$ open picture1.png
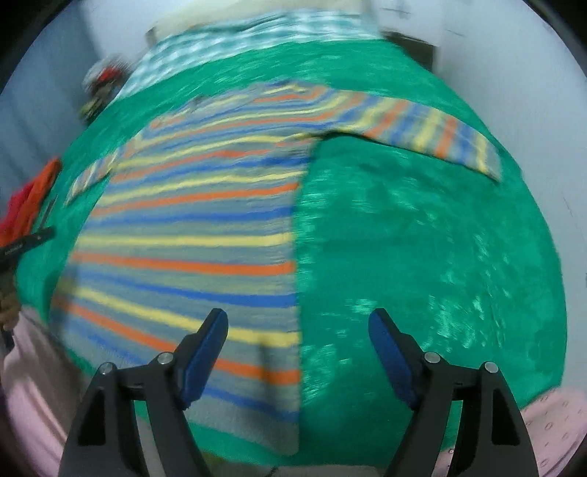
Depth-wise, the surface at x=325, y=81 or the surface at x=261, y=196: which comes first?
The surface at x=261, y=196
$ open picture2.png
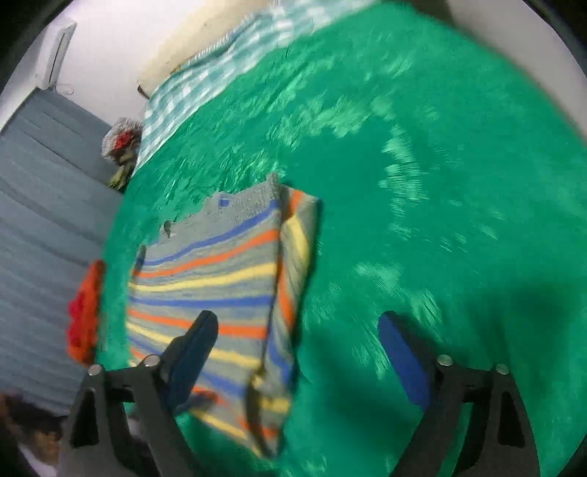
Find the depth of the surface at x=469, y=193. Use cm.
About 12 cm
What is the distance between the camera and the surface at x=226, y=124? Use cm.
About 43 cm
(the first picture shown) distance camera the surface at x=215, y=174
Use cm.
About 25 cm
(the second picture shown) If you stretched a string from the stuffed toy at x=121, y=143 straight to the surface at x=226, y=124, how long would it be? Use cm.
About 230 cm
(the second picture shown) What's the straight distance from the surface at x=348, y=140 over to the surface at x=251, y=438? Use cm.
About 30 cm
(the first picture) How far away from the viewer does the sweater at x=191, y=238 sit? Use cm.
About 21 cm
